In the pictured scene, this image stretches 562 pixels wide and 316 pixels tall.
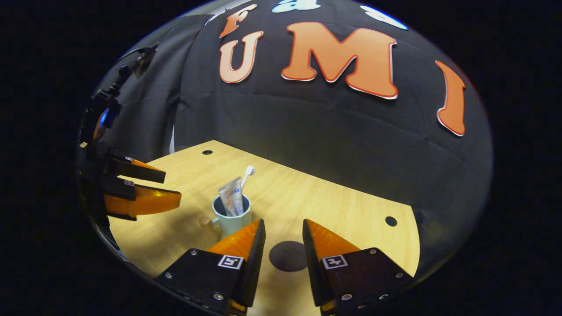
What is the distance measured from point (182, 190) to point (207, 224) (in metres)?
0.238

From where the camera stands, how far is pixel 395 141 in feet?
0.890

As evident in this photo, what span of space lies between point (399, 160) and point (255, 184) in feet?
1.417

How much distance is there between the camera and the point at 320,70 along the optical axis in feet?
0.931

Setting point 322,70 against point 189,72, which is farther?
point 189,72

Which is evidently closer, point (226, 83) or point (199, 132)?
point (226, 83)

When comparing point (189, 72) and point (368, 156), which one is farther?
point (189, 72)

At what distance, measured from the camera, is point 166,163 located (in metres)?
0.460

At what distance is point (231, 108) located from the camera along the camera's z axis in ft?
1.734

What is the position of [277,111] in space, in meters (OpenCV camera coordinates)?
(-0.013, -0.184, 0.430)

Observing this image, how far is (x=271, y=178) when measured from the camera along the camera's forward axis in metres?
0.466

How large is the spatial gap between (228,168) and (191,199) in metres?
0.205

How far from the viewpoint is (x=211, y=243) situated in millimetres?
216

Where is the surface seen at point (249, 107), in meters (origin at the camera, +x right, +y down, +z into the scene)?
(-0.121, -0.230, 0.480)

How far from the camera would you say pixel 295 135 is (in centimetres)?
44.3

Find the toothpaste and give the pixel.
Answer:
(232, 200)

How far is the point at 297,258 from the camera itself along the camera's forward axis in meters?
0.212

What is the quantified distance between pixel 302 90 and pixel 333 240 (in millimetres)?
392
